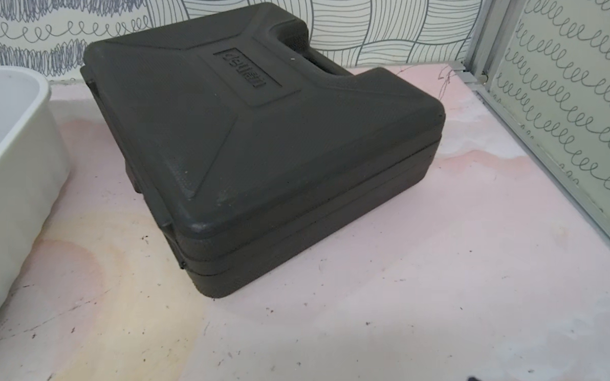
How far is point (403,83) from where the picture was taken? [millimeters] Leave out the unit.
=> 243
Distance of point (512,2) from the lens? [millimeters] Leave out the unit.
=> 405
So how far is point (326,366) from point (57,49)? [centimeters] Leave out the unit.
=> 42
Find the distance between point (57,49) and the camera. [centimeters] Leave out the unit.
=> 38
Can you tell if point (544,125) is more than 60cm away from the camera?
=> No
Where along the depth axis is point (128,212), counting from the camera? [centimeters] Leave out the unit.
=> 24
